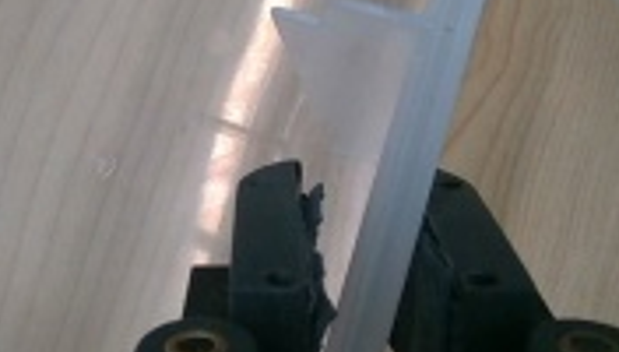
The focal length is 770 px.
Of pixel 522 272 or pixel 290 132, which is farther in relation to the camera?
pixel 290 132

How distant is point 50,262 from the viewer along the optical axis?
18.3cm

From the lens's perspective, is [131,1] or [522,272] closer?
[522,272]

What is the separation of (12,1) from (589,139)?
0.15m

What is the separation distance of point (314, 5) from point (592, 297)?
9.4cm

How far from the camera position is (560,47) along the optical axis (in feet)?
0.60

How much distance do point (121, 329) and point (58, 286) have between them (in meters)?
0.02

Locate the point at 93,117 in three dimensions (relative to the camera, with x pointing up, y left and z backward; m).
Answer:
(0.014, 0.054, -0.188)

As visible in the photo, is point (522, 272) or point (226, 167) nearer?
point (522, 272)

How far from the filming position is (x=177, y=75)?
0.617 ft

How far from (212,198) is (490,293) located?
0.373 ft

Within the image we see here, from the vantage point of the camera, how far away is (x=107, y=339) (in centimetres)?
17.9

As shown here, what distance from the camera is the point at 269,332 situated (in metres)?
0.08

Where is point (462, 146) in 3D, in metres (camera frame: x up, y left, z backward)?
(0.007, -0.035, -0.180)

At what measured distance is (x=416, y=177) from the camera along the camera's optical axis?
86 millimetres

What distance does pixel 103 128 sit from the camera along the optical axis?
187 mm

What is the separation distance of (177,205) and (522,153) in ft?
0.27

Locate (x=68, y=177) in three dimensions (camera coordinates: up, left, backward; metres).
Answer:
(0.000, 0.060, -0.186)

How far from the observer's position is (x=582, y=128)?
0.587 feet

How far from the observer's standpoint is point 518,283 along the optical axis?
0.08m

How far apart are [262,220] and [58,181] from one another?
0.11 metres
